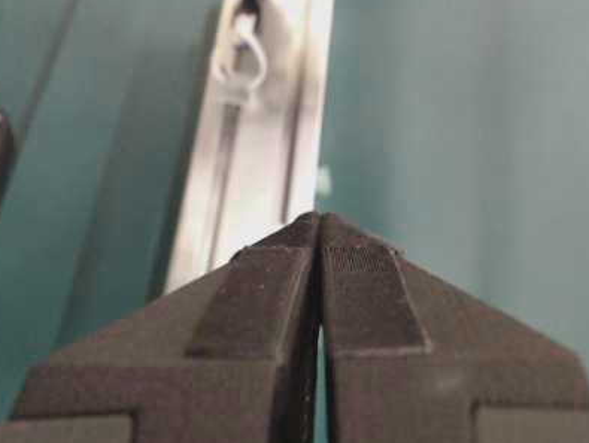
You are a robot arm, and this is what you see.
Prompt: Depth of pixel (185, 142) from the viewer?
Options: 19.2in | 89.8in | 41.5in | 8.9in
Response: 19.2in

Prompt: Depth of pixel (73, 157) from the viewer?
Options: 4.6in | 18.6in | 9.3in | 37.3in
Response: 18.6in

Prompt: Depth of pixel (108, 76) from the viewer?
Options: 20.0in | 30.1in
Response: 20.0in

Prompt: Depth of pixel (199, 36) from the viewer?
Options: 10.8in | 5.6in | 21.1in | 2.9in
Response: 21.1in

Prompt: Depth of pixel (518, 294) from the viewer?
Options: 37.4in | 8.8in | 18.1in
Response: 18.1in

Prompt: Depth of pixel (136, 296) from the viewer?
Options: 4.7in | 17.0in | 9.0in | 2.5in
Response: 17.0in

